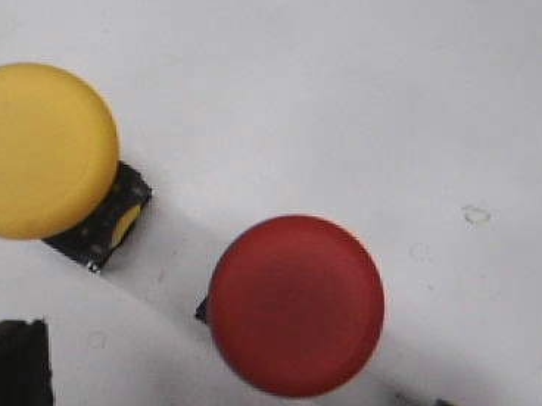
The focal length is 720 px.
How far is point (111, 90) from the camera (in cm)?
23.5
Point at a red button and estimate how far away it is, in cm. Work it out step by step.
Pixel: (295, 289)
Edges: (296, 216), (296, 396)
Size in pixels = 396 - 216 = 180 px
Actual size ≈ 3.8 cm
Depth = focal length * actual size / size in pixels = 720 * 3.8 / 180 = 15.2 cm
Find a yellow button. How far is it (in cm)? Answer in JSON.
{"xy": [24, 139], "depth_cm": 15.4}
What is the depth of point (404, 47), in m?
0.251
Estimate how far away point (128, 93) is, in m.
0.235
